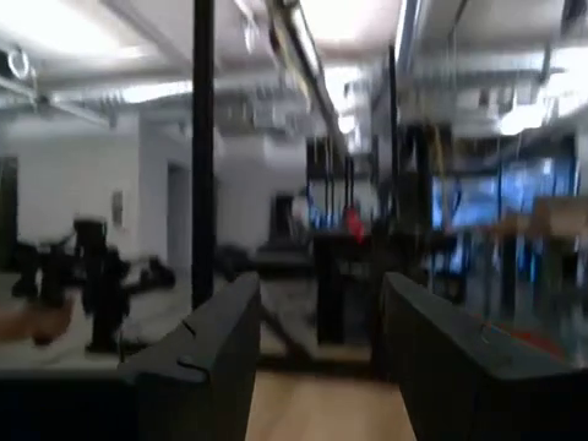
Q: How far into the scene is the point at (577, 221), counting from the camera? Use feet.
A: 7.1
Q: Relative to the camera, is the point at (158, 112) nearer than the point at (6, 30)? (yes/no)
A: No
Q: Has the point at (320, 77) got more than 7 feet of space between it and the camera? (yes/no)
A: Yes
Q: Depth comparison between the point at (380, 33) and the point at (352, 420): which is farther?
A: point at (380, 33)
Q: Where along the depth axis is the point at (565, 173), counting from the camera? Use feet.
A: 15.2
